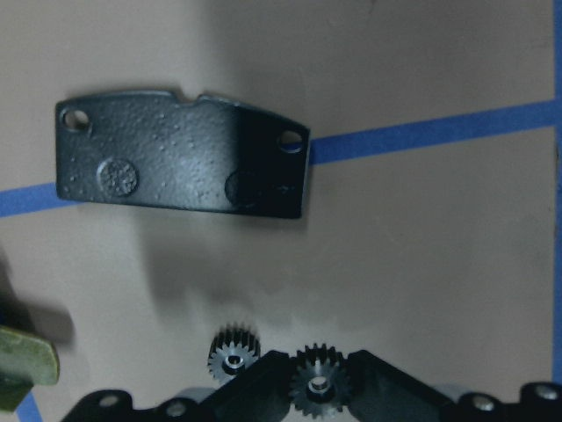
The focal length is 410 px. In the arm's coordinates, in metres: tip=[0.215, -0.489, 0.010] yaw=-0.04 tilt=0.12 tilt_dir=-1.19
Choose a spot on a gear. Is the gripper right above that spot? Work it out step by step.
Gear: at (320, 387)
Spot straight below the gripper: (310, 335)
Error right in the image: about -0.001 m
Error up in the image: about 0.007 m (measured parallel to the ground, though from here the point appears below the landing spot)
Image right, in the arm's axes = (cos(yaw), sin(yaw)) = (cos(-0.04), sin(-0.04)) = (0.999, -0.040)
Image up, in the arm's axes = (-sin(yaw), cos(yaw)) = (0.040, 0.999)
Move = error right * image right + error up * image up = -0.001 * (0.999, -0.040) + 0.007 * (0.040, 0.999) = (-0.001, 0.007) m
Goal = tip + move = (0.215, -0.489) + (-0.001, 0.007) = (0.214, -0.482) m
Length of the move = sqrt((-0.001)^2 + 0.007^2) = 0.007 m
Lined up (within 0.02 m)? 0.007 < 0.02, so yes
